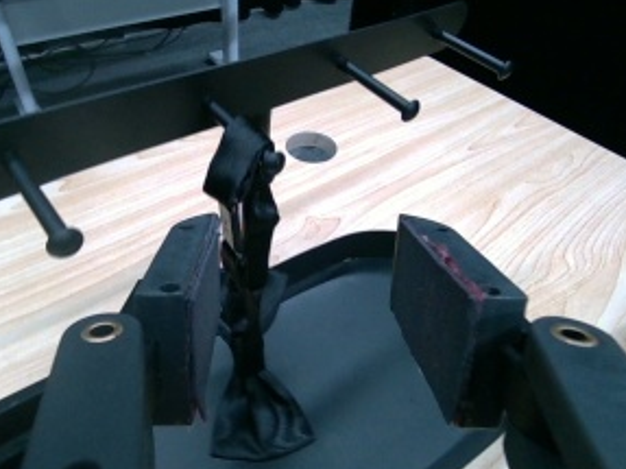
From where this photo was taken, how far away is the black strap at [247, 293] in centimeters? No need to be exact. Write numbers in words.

Twenty centimetres

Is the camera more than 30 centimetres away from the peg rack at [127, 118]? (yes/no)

No

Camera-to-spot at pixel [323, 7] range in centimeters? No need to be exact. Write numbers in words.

Two hundred thirty-eight centimetres

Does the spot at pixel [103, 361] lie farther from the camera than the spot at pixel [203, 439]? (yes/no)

No

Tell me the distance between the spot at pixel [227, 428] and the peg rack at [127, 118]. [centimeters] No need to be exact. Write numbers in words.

Fifteen centimetres

